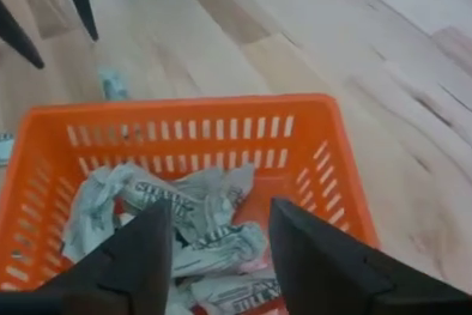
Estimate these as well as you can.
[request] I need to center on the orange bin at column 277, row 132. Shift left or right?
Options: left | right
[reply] right
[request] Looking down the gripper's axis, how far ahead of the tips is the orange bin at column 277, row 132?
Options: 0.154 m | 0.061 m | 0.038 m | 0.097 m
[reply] 0.097 m
